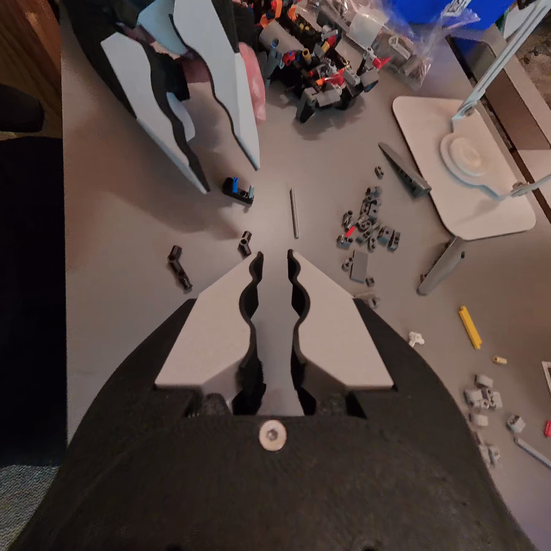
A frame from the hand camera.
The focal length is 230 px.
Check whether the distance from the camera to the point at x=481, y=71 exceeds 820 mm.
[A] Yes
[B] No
B
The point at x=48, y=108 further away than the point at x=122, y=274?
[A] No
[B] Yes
B
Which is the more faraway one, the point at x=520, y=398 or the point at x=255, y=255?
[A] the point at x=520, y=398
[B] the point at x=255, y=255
A
